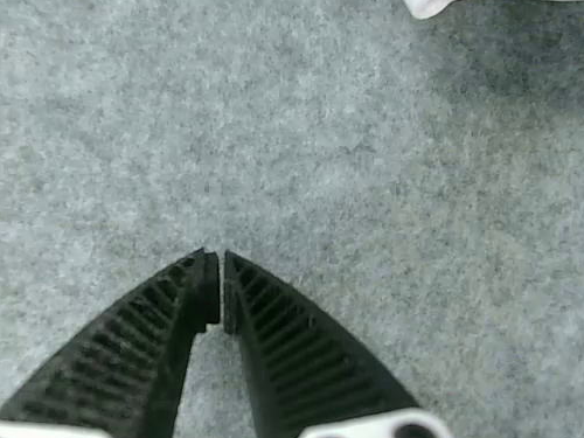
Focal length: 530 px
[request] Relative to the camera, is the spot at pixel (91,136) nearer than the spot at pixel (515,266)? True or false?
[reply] True
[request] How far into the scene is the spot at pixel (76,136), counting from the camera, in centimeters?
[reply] 12.8 centimetres
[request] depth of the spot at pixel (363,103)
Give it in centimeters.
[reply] 14.1 centimetres
